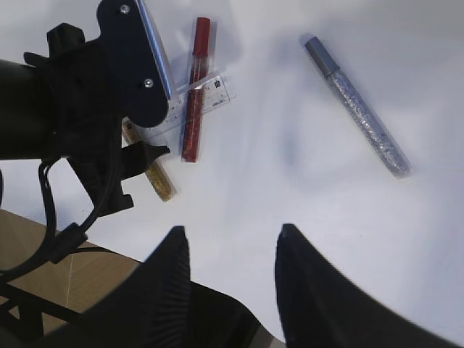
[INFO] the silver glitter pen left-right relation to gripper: Right
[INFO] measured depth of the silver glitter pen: 27.8 centimeters
